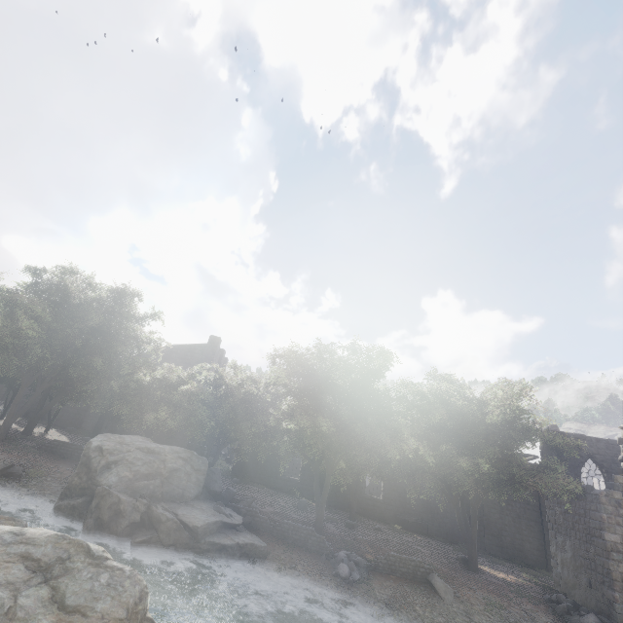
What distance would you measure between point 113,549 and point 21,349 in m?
13.7

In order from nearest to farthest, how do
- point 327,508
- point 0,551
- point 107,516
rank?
point 0,551 < point 107,516 < point 327,508

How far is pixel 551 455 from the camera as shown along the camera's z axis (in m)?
21.9

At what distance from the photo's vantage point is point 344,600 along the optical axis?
13430 millimetres

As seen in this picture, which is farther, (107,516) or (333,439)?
(333,439)

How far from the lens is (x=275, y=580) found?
13602 mm

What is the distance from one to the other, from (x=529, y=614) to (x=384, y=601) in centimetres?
775

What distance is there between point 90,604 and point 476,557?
21.0 metres

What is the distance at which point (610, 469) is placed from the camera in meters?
21.9

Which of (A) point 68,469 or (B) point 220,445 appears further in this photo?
(B) point 220,445

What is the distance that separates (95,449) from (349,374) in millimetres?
13174

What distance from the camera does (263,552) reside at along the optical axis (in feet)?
49.1

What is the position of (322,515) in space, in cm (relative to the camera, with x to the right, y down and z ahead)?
(66, 1206, 1842)

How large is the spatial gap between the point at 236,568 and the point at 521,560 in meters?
27.0

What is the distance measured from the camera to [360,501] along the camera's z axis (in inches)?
1187

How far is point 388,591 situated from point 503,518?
20172 mm

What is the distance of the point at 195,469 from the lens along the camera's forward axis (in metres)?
18.0

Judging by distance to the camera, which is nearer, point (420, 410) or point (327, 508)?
point (420, 410)

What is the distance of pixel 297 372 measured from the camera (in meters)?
19.1

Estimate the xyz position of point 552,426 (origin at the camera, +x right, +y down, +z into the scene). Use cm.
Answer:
(1732, 829, 2239)

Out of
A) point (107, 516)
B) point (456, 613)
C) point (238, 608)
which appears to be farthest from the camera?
point (456, 613)

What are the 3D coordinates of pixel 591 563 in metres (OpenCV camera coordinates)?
(15.33, 13.78, 17.06)

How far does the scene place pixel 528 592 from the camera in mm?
17453
